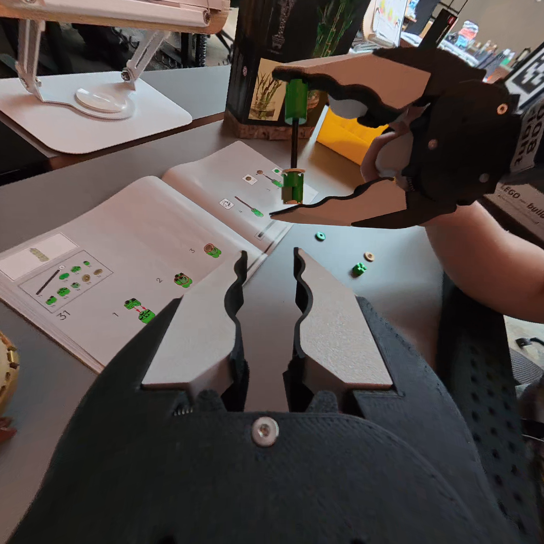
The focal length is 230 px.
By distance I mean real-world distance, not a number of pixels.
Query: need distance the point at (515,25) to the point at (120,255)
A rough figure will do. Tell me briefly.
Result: Close to 7.30 meters.
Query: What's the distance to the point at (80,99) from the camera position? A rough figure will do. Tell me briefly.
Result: I'd say 0.32 meters.
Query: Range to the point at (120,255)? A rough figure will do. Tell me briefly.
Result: Close to 0.23 meters.
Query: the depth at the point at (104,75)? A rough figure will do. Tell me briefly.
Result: I'd estimate 0.38 meters.
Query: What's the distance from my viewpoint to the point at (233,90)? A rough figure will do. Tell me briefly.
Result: It's 0.39 meters away.
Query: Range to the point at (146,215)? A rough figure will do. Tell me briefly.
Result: Roughly 0.26 meters from the viewpoint.
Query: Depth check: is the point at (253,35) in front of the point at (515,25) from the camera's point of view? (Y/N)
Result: Y
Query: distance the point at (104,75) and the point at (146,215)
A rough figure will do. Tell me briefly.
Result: approx 0.32 meters
